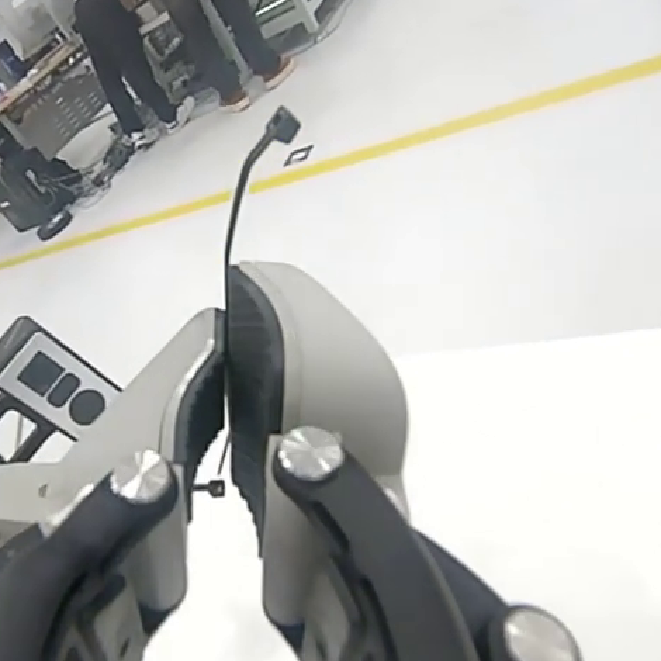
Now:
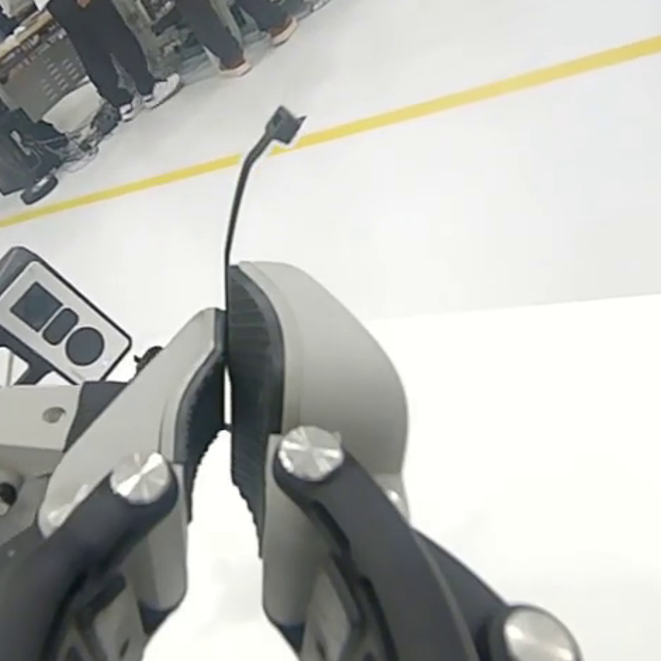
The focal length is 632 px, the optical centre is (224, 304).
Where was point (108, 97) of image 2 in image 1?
[123, 126]
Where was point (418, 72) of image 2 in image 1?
[422, 98]
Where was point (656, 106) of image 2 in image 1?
[659, 124]
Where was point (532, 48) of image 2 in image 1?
[533, 71]
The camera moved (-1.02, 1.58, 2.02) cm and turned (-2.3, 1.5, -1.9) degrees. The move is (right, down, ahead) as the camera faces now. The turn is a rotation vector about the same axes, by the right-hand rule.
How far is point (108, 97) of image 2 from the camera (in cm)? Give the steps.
Match in image 1: (123, 126)
Lens distortion: small
With the camera's turn undone = (123, 126) rotated by (2.3, -1.5, 1.9) degrees = (111, 94)
Shift in x = 111 − 108 = 3 px, too small to triangulate
Depth by eye ≈ 381.7 cm
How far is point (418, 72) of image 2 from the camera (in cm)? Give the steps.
Match in image 1: (422, 98)
Lens distortion: small
With the camera's turn undone = (422, 98) rotated by (2.3, -1.5, 1.9) degrees = (414, 78)
Shift in y = 78 − 72 = 6 px, too small to triangulate
Depth by eye ≈ 240.3 cm
